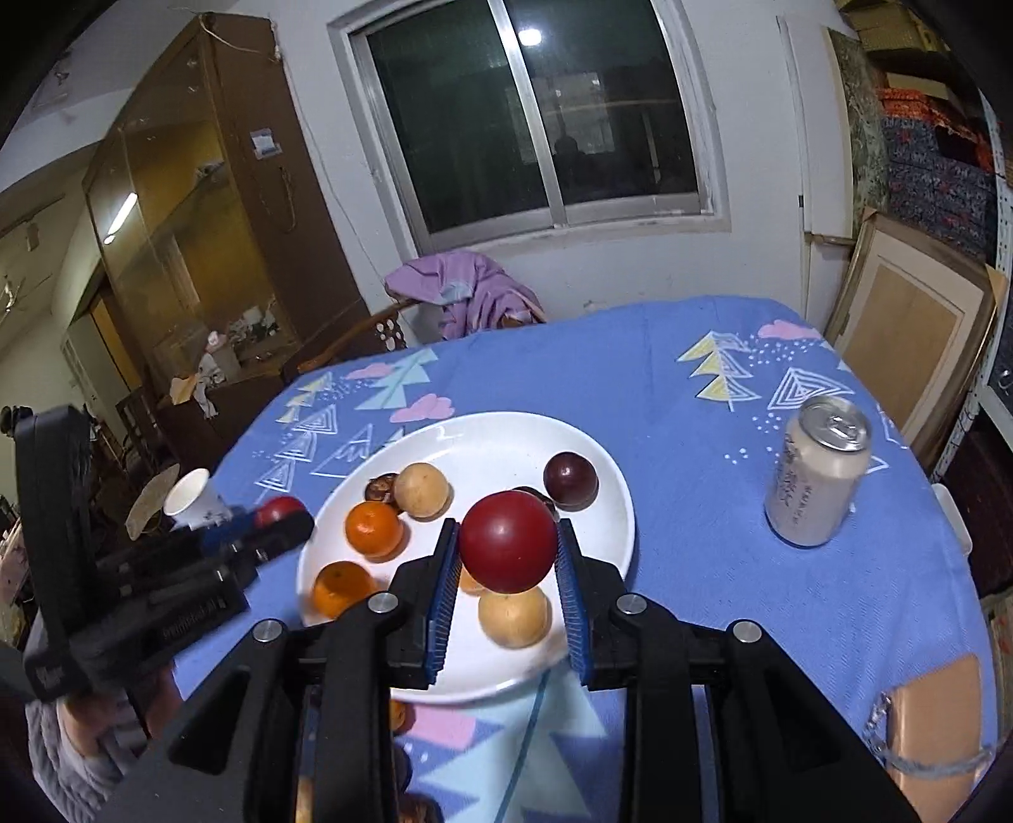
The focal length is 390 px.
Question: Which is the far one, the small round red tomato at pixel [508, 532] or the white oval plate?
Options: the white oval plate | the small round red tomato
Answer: the white oval plate

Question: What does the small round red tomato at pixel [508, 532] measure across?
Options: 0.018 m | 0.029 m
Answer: 0.029 m

